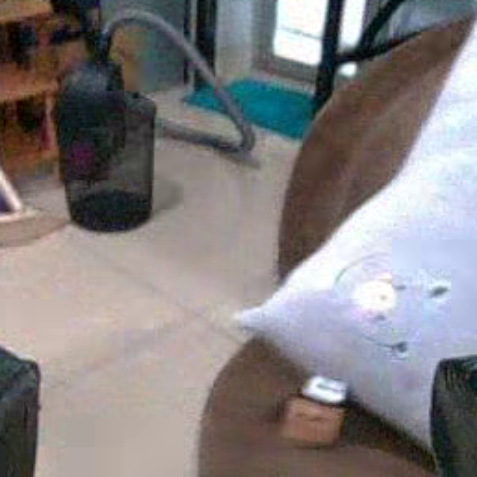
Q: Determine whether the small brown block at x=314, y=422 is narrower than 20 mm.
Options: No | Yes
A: No
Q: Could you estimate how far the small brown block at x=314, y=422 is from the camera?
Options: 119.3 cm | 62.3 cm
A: 62.3 cm
